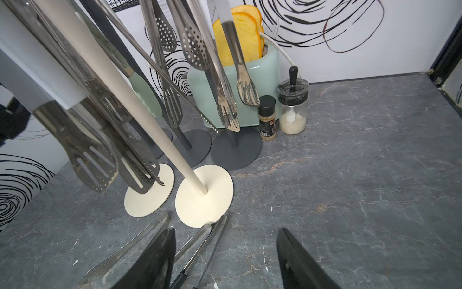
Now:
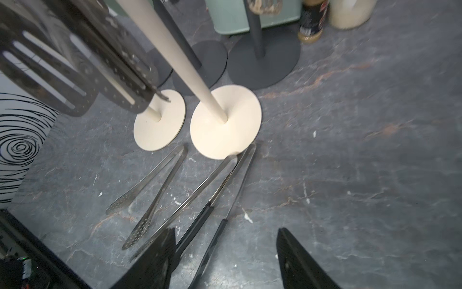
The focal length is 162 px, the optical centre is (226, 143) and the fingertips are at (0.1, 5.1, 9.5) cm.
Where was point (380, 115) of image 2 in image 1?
[314, 197]
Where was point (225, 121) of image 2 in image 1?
[204, 194]
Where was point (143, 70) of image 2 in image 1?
[150, 167]
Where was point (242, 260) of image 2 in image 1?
out of view
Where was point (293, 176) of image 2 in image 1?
[255, 245]
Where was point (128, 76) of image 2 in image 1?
[141, 170]
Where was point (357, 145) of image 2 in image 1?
[301, 220]
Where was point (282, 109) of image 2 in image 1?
[249, 187]
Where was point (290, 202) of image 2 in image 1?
[253, 270]
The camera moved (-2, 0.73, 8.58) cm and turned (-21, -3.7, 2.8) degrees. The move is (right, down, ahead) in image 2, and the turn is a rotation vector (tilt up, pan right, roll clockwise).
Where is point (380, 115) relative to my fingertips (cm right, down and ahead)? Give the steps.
Match in image 1: (314, 197)
Lens distortion: small
Corrected for the turn = (314, 197) rotated by (21, 3.7, -2.8) degrees = (325, 132)
Parallax in x = 325 - 380 = -55 px
Pixels from centre = 325 - 226 = 99 px
Depth = (focal length * move right - pixels from centre * move ahead) / parallax = (162 * (-2) - 99 * 8.58) / (-55) = (-324 - 849.42) / (-55) = -1173.42 / (-55) = 21.3 cm
Right of the camera: about 20.4 cm
Down from the camera: about -3.5 cm
From the fingertips = (right, down, depth) - fingertips = (20.4, -3.5, 21.3) - (0.1, 5.1, 9.5) = (20.3, -8.6, 11.8) cm
Between the fingers? no
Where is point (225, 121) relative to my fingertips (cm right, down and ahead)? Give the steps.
Match in image 1: (204, 194)
Lens distortion: small, but non-square pixels can throw off triangulation
Depth by eye: about 29.2 cm
Right of the camera: about -0.2 cm
Down from the camera: about -3.7 cm
From the fingertips = (right, down, depth) - fingertips = (-0.2, -3.7, 29.2) - (0.1, 5.1, 9.5) = (-0.3, -8.8, 19.7) cm
Between the fingers? no
